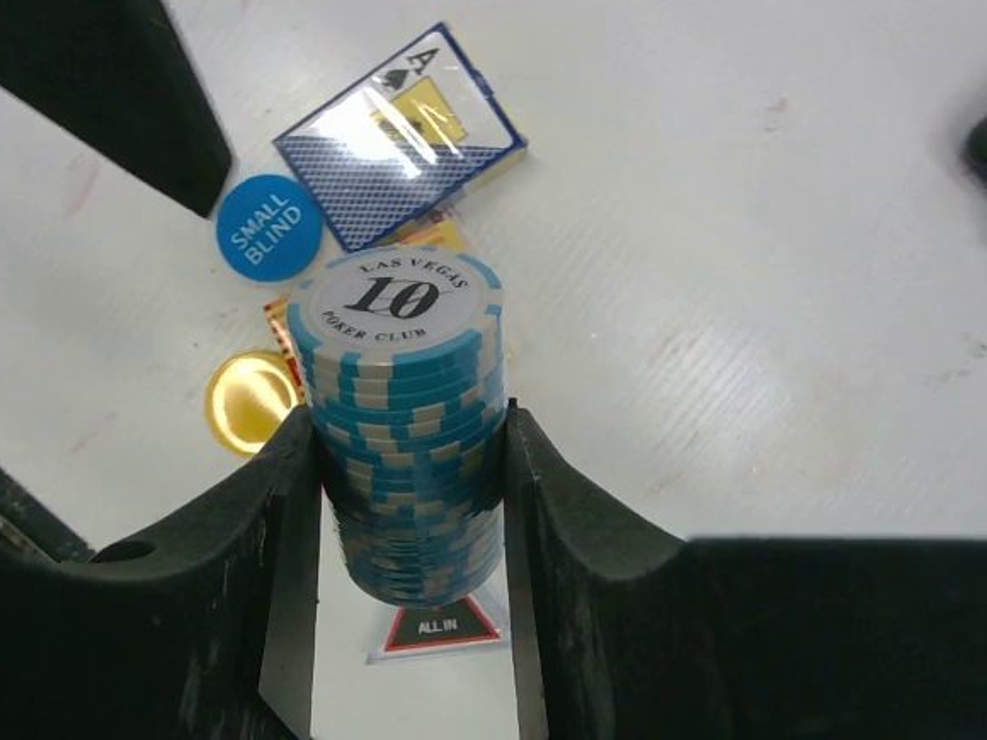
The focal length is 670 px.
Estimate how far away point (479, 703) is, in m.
0.30
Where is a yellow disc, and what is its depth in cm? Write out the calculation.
Position in the image: (251, 390)
Opposite edges: (214, 433), (285, 362)
Size in the image = √((285 - 214)² + (433 - 362)²) = 100 px
Real size ≈ 4.8 cm
Depth = focal length × real size / size in the image = 670 × 4.8 / 100 = 32.2 cm
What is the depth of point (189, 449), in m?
0.32
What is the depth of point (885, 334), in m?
0.29
